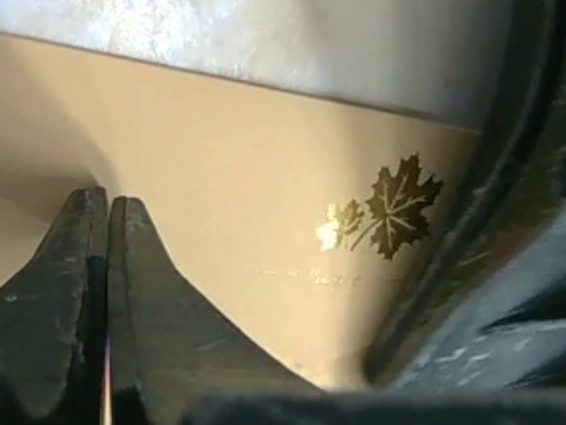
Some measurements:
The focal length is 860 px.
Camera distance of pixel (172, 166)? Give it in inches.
6.2 inches.

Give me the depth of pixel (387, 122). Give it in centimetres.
18.6 centimetres.

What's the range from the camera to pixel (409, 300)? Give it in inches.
7.9 inches.

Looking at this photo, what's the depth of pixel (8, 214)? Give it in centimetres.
14.1 centimetres.

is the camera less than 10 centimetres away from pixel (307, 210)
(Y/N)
N.

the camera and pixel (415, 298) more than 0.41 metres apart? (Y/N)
N.

